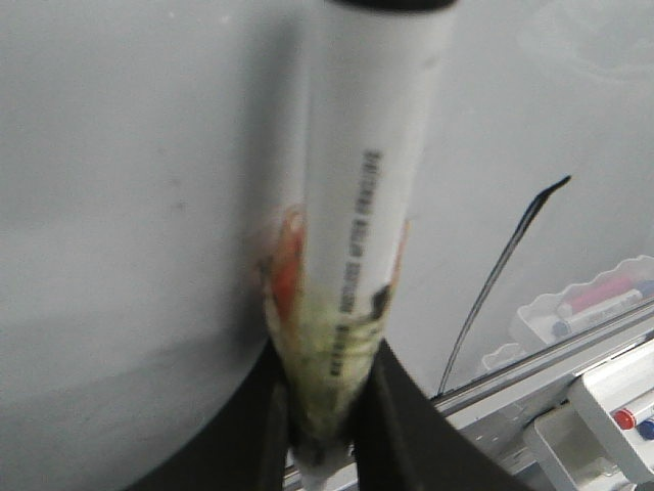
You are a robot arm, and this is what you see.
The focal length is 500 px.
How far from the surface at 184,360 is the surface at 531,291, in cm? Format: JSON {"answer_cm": 13.3}
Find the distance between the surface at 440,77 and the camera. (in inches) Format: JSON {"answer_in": 3.5}
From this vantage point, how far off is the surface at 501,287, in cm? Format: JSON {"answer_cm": 17.3}
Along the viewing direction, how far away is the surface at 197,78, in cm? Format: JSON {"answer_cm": 6.7}
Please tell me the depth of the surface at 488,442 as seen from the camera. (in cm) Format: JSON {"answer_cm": 45.2}
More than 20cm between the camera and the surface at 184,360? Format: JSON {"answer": false}
